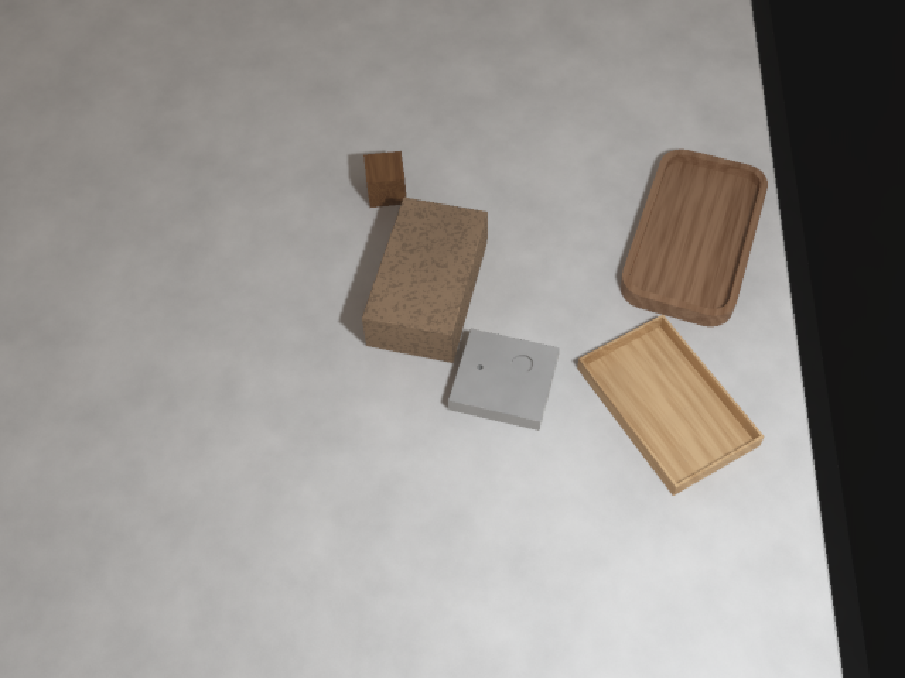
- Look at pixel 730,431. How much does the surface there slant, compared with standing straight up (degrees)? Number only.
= 90
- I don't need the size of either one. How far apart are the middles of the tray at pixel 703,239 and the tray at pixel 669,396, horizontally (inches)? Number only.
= 6.9
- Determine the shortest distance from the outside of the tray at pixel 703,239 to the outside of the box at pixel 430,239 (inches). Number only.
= 4.9
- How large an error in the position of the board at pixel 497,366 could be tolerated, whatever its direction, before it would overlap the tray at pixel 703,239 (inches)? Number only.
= 3.3
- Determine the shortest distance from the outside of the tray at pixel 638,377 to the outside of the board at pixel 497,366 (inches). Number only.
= 0.7
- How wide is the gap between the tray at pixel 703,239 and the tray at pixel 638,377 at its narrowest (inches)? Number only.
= 0.4
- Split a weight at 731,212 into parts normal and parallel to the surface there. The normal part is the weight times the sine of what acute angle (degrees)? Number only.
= 90
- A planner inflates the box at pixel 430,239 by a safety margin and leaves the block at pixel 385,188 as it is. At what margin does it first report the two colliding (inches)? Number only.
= 1.1
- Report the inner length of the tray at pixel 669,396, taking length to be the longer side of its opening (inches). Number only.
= 5.1
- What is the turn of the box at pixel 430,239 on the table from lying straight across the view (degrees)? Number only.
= 76
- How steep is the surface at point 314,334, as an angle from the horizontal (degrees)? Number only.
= 0
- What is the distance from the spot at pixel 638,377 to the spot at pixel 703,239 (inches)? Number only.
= 6.2
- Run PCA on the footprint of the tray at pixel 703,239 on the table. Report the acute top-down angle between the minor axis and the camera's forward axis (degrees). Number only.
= 70
